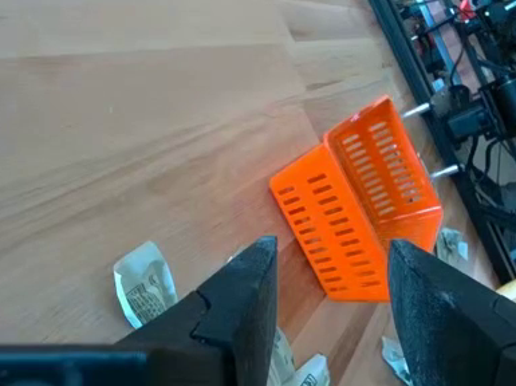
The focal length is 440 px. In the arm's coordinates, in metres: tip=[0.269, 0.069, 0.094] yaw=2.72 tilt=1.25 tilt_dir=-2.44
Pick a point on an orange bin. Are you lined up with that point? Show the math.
Orange bin: at (371, 190)
Spot straight below the gripper: (104, 346)
Offset right in the image ≈ 0.197 m
Offset up in the image ≈ 0.186 m
Image right, in the arm's axes = (cos(yaw), sin(yaw)) = (cos(2.72), sin(2.72)) = (-0.912, 0.409)
Image up, in the arm's axes = (-sin(yaw), cos(yaw)) = (-0.409, -0.912)
Move = offset right * image right + offset up * image up = 0.197 * (-0.912, 0.409) + 0.186 * (-0.409, -0.912) = (-0.256, -0.089) m
Target = tip + move = (0.269, 0.069) + (-0.256, -0.089) = (0.013, -0.020) m
Distance to move = sqrt((-0.256)^2 + (-0.089)^2) = 0.271 m
Lined up (within 0.02 m)? 0.271 >= 0.02, so no
